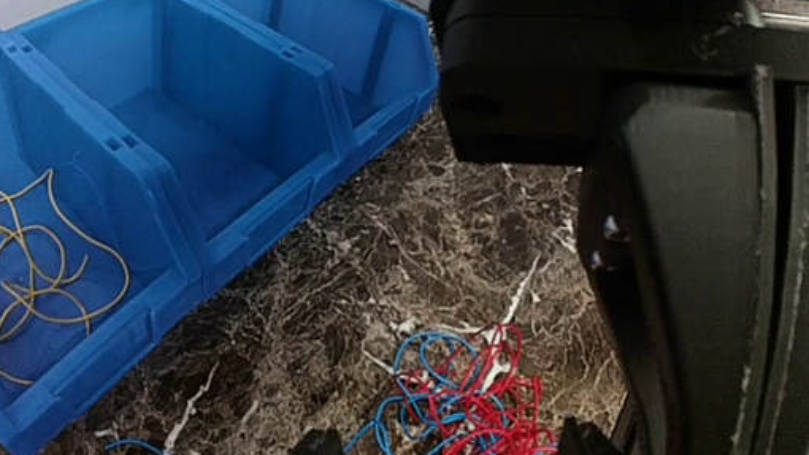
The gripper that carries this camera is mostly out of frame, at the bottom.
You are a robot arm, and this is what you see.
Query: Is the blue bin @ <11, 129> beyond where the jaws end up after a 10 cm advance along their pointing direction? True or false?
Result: true
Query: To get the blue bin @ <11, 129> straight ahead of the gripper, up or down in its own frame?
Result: down
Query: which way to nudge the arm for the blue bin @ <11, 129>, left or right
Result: left
